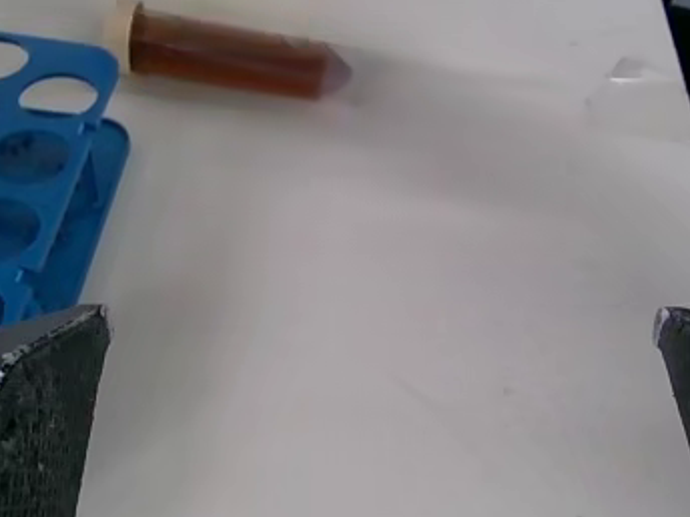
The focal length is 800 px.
### Of the spot at x=624, y=103 and the spot at x=372, y=247, is the latter farther from the camera? Answer in JSON.
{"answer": false}

### Give an estimate of the distance between the spot at x=486, y=289 and the spot at x=245, y=367. In centimeters, please. Answer in JSON.
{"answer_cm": 10.3}

### Estimate the real-world distance between the spot at x=428, y=283 and the spot at x=219, y=373. In centimeters, please. Answer in JSON.
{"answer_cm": 9.2}

### How far into the scene is the spot at x=486, y=289, counting from the camera? In centimeters, please. Answer in JSON.
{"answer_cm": 31.9}

### Depth-wise, the spot at x=428, y=283 or the spot at x=219, y=373: which comes first? Answer in JSON.
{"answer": "spot at x=219, y=373"}

### I'm wondering how far the spot at x=243, y=241 is from the spot at x=624, y=103. In centimeters, please. Answer in JSON.
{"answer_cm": 22.6}

### How far from the camera would you say the spot at x=245, y=367 is? In centimeters, please. Answer in JSON.
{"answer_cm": 27.7}

